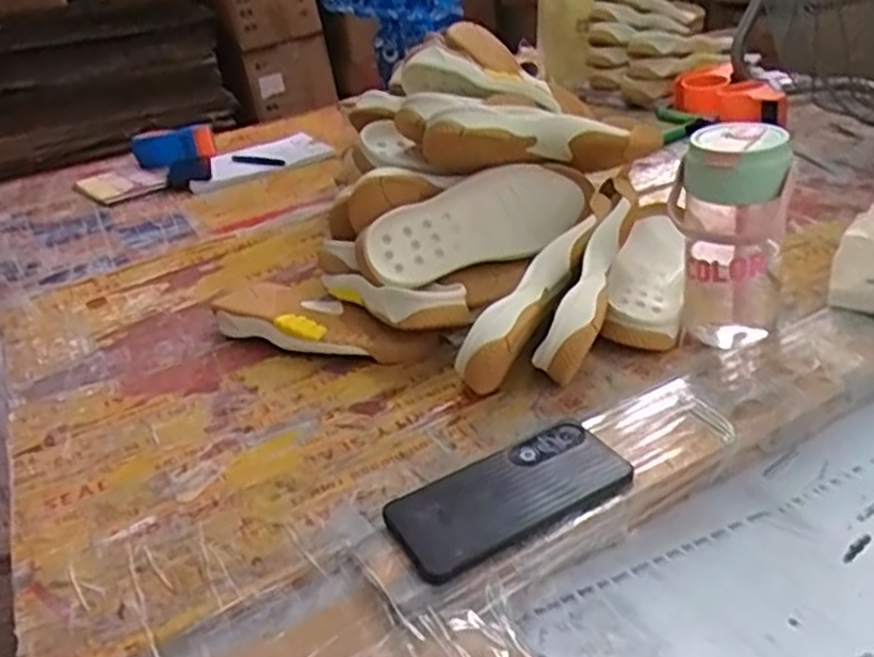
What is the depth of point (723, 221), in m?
0.65
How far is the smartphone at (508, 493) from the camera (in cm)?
55.6
